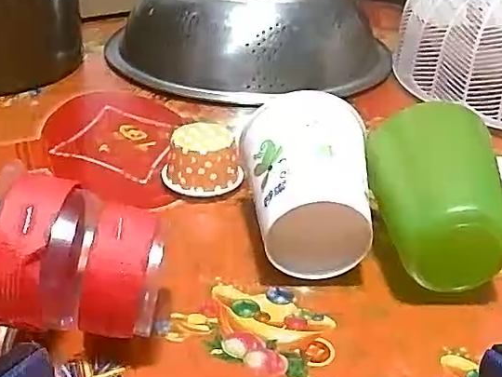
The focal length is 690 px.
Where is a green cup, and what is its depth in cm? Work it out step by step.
Location: (432, 165)
Opposite edges: (416, 104), (461, 292)
Apparent span = √((461 − 416)² + (292 − 104)²) = 193 px
Physical span ≈ 9.9 cm
Distance from the camera = focal length × physical span / apparent span = 690 × 9.9 / 193 = 35.4 cm
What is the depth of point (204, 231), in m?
0.373
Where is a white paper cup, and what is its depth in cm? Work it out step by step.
Location: (303, 160)
Opposite edges: (298, 92), (313, 278)
Apparent span = √((313 − 298)² + (278 − 92)²) = 187 px
Physical span ≈ 9.6 cm
Distance from the camera = focal length × physical span / apparent span = 690 × 9.6 / 187 = 35.4 cm
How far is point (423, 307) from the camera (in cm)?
32.9
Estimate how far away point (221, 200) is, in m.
0.401
